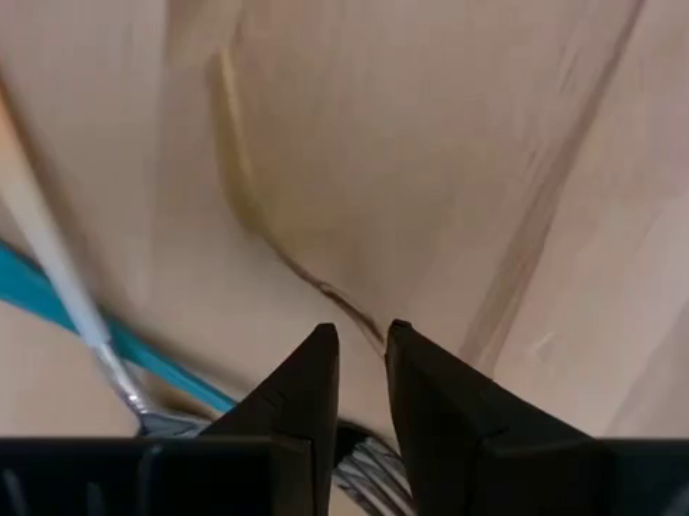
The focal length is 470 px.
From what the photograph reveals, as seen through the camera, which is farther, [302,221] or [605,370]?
[605,370]

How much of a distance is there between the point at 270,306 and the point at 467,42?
73mm

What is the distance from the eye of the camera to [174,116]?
95mm

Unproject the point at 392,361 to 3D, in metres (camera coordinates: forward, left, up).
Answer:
(0.097, -0.010, -0.022)

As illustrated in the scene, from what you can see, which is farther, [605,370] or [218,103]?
[605,370]

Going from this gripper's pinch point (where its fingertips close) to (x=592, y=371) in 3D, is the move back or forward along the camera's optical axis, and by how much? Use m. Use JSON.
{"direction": "forward", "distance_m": 0.021}

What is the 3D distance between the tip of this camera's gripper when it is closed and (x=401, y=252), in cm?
2.2

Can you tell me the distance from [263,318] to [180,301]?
0.068ft

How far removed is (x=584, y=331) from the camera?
0.408ft

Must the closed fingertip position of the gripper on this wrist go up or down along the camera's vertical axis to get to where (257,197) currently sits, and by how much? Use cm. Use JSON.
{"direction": "up", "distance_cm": 3.3}

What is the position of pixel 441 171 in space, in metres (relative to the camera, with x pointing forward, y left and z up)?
(0.104, -0.021, 0.019)

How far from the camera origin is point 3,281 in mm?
104

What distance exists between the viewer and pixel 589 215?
11.1 centimetres

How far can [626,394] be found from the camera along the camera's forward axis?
0.13 metres

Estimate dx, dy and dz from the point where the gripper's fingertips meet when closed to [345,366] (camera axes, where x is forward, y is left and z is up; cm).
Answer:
(1.4, 0.5, -1.0)

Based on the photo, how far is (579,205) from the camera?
110mm

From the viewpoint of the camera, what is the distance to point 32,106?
0.09m

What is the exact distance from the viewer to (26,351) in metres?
0.12

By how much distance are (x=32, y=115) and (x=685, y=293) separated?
6.24 inches

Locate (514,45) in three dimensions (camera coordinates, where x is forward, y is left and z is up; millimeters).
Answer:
(94, -34, 43)

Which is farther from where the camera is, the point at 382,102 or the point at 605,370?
the point at 605,370

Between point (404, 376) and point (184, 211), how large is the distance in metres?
0.06

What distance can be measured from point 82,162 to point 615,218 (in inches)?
4.77

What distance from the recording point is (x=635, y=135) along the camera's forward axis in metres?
0.10

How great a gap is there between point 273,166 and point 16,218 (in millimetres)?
58
